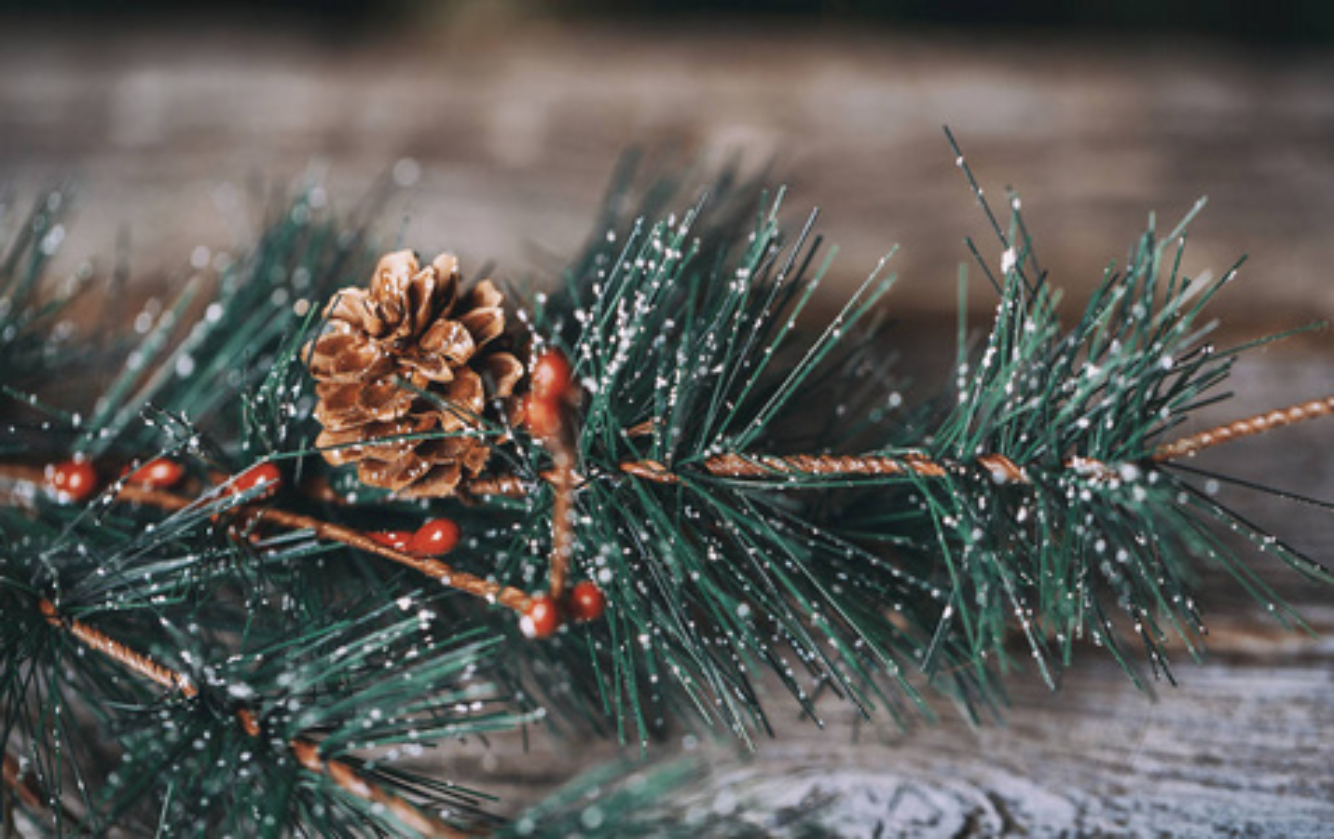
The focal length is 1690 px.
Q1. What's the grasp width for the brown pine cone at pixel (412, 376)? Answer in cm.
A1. 3.7

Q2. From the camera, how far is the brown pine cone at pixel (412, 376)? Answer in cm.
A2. 29.8

